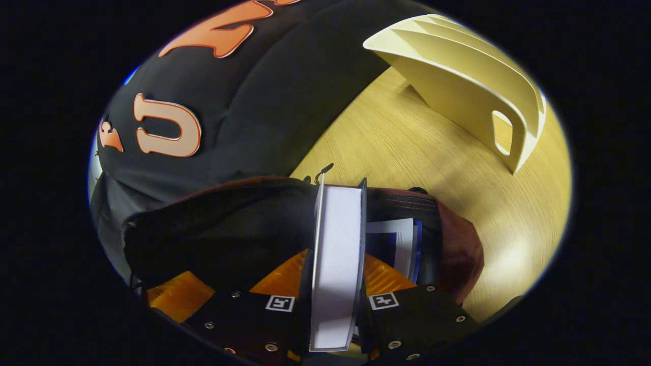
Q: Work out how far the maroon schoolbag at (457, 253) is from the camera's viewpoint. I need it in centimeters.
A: I'd say 13.4 cm.
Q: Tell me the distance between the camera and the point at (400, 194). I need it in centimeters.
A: Around 21.3 cm.
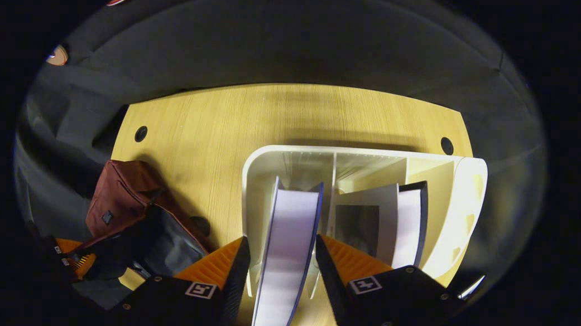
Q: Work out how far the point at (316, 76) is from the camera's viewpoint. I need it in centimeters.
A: I'd say 31.0 cm.
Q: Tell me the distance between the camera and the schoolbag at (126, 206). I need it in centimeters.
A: Around 24.6 cm.
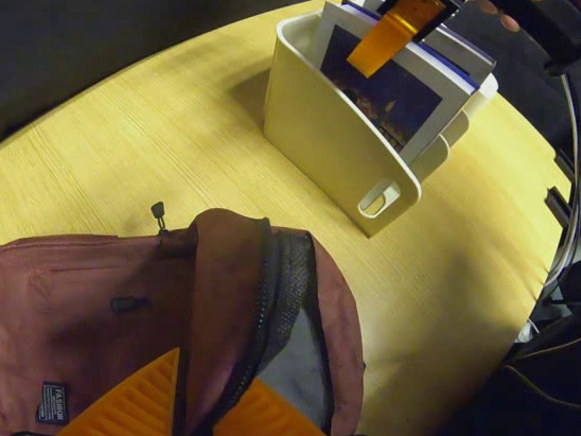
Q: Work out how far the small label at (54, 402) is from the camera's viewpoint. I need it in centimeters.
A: I'd say 20.8 cm.
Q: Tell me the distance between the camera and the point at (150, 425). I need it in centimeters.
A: Around 7.6 cm.
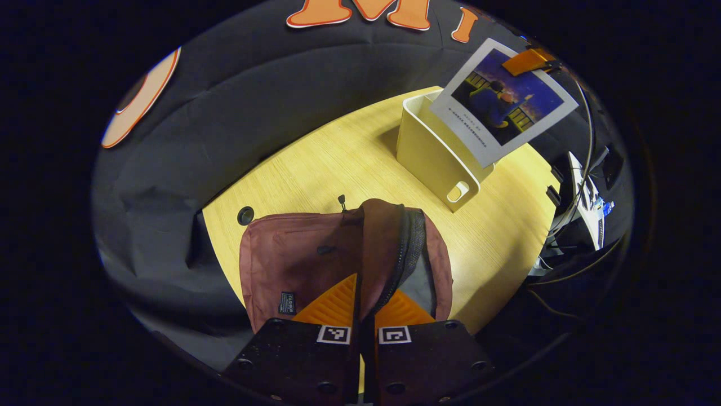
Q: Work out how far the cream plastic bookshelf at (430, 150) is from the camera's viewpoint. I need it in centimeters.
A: I'd say 32.4 cm.
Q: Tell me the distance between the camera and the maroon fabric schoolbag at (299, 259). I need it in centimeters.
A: Around 30.4 cm.
